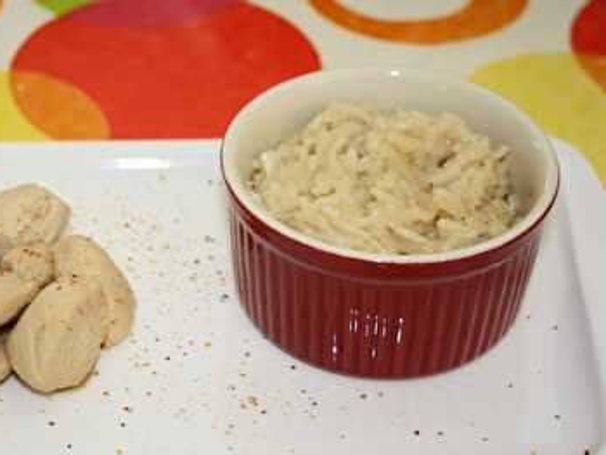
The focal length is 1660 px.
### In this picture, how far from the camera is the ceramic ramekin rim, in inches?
17.4 in.

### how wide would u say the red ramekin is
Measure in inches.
3.4 in.

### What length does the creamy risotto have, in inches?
2.9 in.

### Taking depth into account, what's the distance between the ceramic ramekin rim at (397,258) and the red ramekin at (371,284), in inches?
0.5 in.

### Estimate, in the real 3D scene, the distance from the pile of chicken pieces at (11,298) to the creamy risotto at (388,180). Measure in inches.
4.4 in.

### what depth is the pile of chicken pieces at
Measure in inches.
18.4 in.

